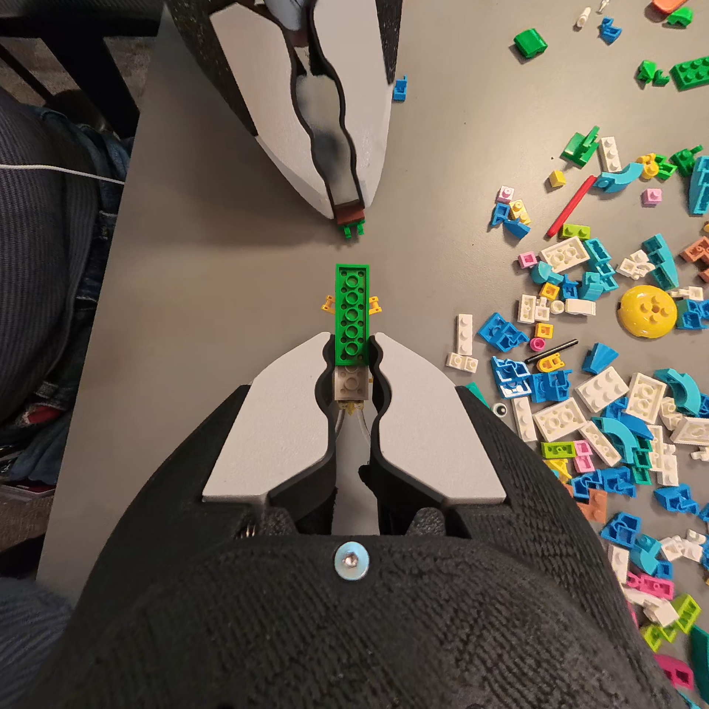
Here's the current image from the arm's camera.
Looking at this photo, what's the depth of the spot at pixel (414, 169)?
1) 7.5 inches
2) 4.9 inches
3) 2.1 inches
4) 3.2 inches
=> 1
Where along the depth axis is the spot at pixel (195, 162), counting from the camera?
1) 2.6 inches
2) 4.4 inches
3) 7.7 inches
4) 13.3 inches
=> 3
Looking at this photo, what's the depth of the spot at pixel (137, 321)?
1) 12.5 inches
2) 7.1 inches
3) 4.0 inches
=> 2
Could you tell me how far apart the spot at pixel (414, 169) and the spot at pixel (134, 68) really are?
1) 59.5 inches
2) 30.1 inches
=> 1
